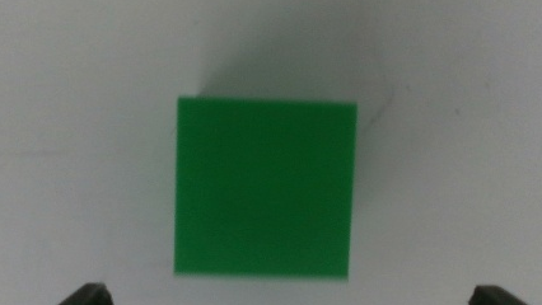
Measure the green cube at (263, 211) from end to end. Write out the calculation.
Actual size ≈ 4.8 cm
Endpoints: (262, 276), (267, 99)
Size in the image = √((267 − 262)² + (276 − 99)²) = 177 px
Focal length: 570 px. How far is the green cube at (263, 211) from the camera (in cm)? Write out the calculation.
Distance = focal length × actual size / size in the image = 570 × 4.8 / 177 = 15.5 cm
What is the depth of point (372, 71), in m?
0.20
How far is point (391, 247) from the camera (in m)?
0.21
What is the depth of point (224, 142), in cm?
15.4
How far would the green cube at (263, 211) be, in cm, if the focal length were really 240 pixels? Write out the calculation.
Distance = focal length × actual size / size in the image = 240 × 4.8 / 177 = 6.5 cm
